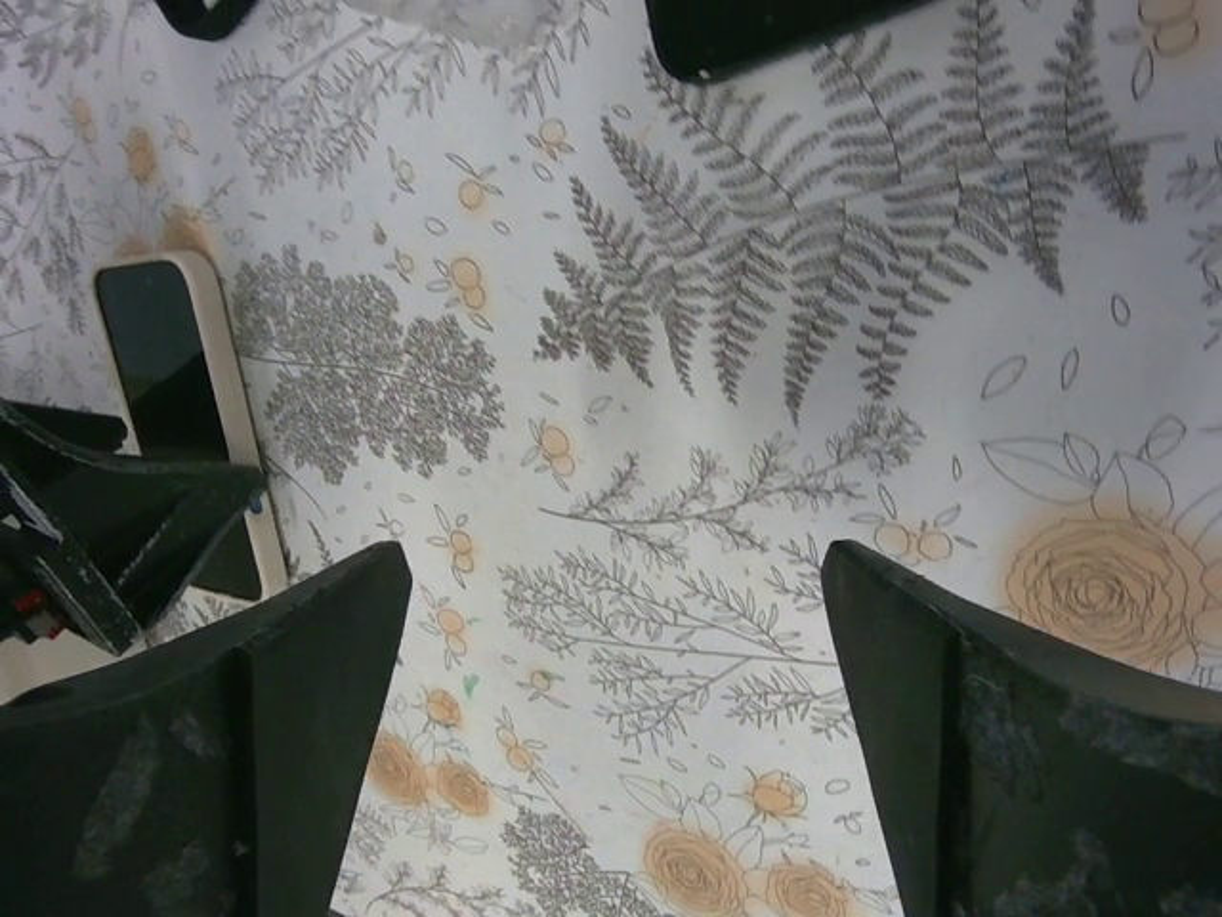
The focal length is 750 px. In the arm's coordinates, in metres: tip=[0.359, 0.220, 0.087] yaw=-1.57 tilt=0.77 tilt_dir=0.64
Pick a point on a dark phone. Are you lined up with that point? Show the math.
Dark phone: at (142, 297)
Where the gripper would land if it went straight down: (743, 471)
Offset right in the image ≈ -0.249 m
Offset up in the image ≈ 0.044 m
Image right, in the arm's axes = (cos(yaw), sin(yaw)) = (cos(-1.57), sin(-1.57)) = (0.001, -1.000)
Image up, in the arm's axes = (-sin(yaw), cos(yaw)) = (1.000, 0.001)
Move = offset right * image right + offset up * image up = -0.249 * (0.001, -1.000) + 0.044 * (1.000, 0.001) = (0.044, 0.249) m
Goal = tip + move = (0.359, 0.220) + (0.044, 0.249) = (0.403, 0.469) m
Distance to move = sqrt(0.044^2 + 0.249^2) = 0.253 m
Lined up (within 0.02 m)? 0.253 >= 0.02, so no
